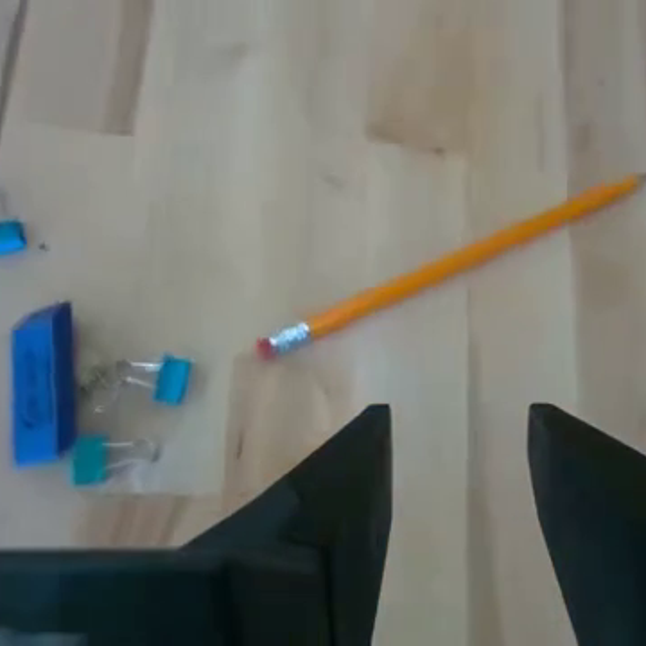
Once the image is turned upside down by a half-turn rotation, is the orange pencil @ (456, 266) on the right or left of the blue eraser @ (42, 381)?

Left

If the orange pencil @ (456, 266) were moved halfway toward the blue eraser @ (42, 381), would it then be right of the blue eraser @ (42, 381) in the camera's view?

Yes

